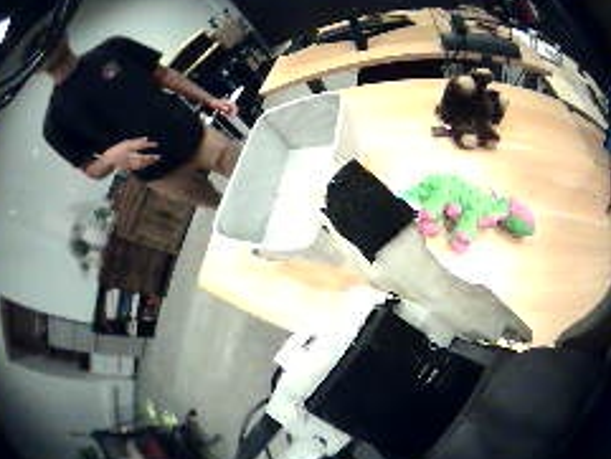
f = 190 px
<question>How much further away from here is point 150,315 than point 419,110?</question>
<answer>1.465m</answer>
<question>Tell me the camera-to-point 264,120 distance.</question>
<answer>0.455m</answer>
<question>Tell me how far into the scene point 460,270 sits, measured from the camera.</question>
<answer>0.290m</answer>
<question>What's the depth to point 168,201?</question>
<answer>1.896m</answer>
